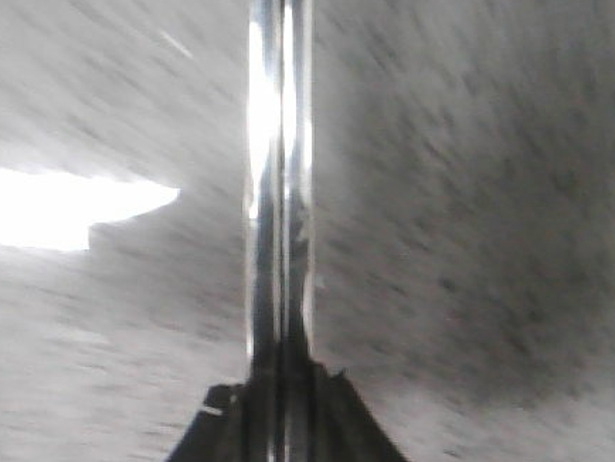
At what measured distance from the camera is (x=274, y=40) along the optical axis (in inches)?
5.73

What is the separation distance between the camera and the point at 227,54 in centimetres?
14.4

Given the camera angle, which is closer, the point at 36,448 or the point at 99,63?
the point at 99,63

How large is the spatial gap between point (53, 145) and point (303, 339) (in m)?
0.072

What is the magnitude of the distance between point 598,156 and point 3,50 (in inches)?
4.97

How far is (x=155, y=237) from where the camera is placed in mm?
154

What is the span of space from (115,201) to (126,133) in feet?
0.050

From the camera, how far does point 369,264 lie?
0.157 m

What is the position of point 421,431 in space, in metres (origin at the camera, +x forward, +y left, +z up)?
(0.168, -0.027, -0.048)

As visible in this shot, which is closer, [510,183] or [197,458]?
[197,458]

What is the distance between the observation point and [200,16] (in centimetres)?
14.2

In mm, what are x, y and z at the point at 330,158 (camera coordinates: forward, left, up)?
(151, -5, 16)

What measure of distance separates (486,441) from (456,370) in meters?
0.020

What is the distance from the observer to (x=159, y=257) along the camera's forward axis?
15.5 centimetres

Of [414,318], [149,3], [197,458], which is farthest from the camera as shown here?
[414,318]

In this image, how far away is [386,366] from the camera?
0.536 ft

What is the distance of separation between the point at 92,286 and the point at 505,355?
9.6 centimetres

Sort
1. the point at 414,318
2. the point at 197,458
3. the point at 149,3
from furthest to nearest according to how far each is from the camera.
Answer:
the point at 414,318 → the point at 149,3 → the point at 197,458

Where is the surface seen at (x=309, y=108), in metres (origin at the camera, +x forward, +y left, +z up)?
(0.147, 0.000, 0.026)

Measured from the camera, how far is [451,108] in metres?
0.149

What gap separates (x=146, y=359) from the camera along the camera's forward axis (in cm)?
16.1

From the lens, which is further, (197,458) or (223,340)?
(223,340)
